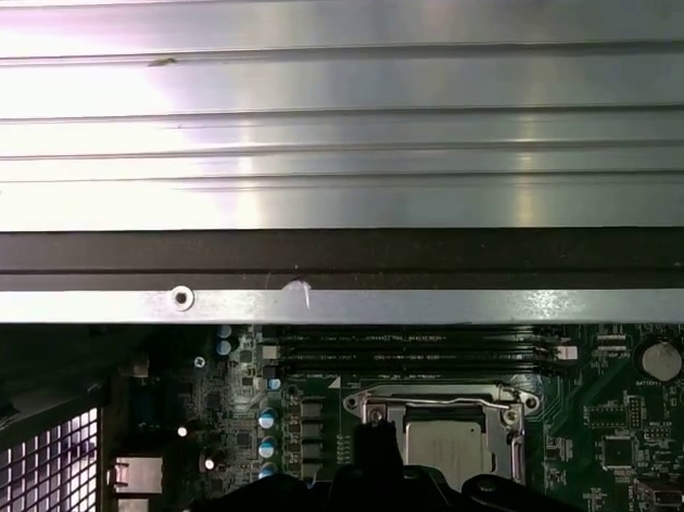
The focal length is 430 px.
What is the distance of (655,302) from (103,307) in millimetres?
108

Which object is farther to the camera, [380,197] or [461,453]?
[380,197]

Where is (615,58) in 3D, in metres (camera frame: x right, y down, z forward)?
(0.163, -0.118, 0.256)

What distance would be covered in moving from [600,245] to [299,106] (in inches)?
8.58

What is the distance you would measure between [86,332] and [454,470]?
0.594 ft

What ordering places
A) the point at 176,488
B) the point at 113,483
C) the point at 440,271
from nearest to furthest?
the point at 440,271, the point at 113,483, the point at 176,488

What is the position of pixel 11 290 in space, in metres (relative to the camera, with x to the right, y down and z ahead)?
(-0.067, 0.007, 0.086)

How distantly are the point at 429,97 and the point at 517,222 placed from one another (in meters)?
0.092

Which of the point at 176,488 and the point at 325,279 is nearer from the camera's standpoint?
the point at 325,279

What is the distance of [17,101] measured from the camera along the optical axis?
0.271m

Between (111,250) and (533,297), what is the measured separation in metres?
0.083

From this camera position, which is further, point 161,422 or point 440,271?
point 161,422

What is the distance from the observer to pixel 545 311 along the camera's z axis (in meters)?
0.083

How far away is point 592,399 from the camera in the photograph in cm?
22.5

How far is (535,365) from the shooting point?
224mm

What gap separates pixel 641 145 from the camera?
0.254m

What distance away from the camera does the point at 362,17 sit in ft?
0.870

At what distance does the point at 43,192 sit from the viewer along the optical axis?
0.269m

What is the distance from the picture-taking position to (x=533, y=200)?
10.10 inches

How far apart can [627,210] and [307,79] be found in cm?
20.7

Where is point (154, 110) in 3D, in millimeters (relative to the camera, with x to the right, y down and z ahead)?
(-118, -92, 269)

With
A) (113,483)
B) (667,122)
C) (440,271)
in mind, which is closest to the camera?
(440,271)

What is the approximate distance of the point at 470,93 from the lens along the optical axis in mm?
260
